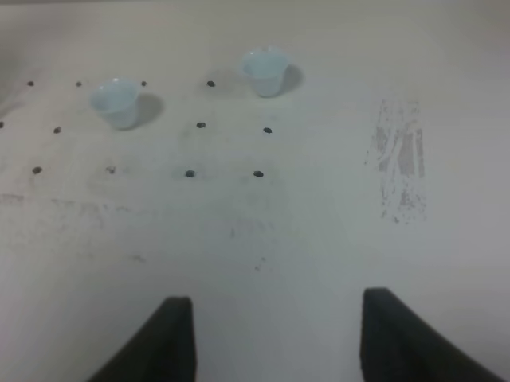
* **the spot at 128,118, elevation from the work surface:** 2.2 centimeters
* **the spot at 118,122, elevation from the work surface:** 2.2 centimeters
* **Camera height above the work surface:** 36.1 centimeters
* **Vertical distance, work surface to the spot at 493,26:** 0.0 centimeters
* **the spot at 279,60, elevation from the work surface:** 3.7 centimeters
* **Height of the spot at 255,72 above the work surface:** 2.7 centimeters
